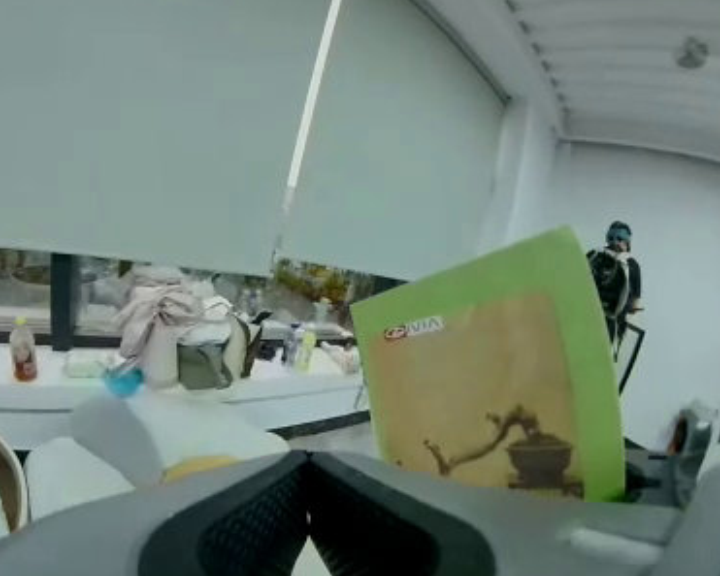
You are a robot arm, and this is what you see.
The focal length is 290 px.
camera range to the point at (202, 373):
89.5 centimetres
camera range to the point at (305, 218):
130.5 centimetres
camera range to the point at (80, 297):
86.6 centimetres
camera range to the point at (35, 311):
76.4 centimetres
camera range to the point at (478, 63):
192.7 centimetres
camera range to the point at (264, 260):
121.7 centimetres
